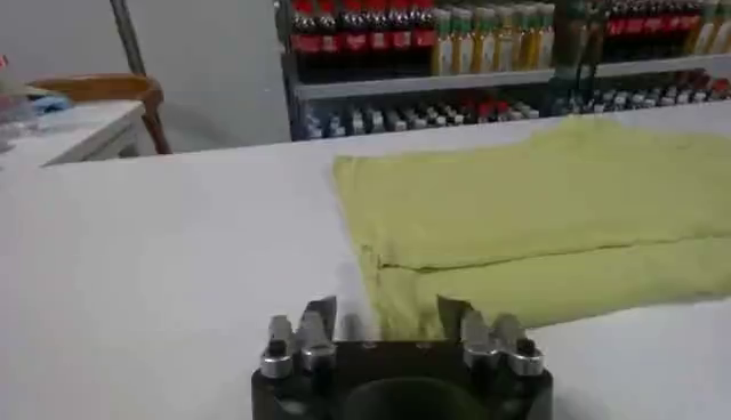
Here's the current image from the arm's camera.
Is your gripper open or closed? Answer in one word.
Open
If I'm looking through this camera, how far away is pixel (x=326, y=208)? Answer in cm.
Its depth is about 36.8 centimeters.
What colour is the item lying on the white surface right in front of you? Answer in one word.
Green
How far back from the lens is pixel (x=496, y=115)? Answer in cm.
Around 135.1 centimeters.
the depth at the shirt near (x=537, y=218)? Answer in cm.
Looks like 33.8 centimeters.
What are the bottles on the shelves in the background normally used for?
They are normally used for holding drinks.
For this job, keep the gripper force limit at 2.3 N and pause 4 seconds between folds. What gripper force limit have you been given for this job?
The gripper force limit is 2.3 N.
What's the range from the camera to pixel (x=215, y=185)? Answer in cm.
42.5 centimeters from the camera.
